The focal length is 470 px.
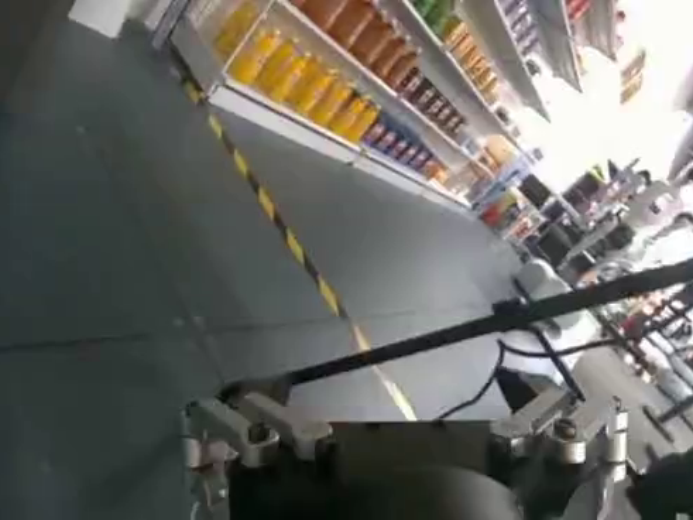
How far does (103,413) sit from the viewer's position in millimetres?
634

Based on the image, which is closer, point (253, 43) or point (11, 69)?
point (11, 69)

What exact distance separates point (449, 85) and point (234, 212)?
2087 mm

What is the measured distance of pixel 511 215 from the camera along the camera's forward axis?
5023mm

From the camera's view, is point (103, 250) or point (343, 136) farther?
point (343, 136)

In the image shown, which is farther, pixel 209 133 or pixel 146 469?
pixel 209 133

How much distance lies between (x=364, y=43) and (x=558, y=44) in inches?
62.60

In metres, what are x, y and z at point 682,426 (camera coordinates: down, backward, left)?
(1.587, -4.209, -3.221)

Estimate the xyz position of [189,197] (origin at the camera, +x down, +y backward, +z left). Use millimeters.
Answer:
(-156, -1193, 388)

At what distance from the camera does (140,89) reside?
1442mm

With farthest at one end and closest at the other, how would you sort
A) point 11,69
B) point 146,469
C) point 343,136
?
point 343,136 → point 11,69 → point 146,469

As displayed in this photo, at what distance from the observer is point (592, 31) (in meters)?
3.090

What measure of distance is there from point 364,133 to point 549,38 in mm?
1470

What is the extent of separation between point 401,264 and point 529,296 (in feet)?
6.466

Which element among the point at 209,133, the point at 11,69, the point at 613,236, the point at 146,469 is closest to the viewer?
the point at 146,469

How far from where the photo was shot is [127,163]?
3.619ft

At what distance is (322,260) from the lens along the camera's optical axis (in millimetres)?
1476

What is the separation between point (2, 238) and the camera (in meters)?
0.720

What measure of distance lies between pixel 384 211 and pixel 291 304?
1.409 metres

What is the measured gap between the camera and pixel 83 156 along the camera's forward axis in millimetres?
1004

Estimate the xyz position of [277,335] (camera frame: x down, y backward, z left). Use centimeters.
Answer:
(16.4, -102.7, 14.9)

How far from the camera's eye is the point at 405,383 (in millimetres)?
1280

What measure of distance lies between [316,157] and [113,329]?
1678mm
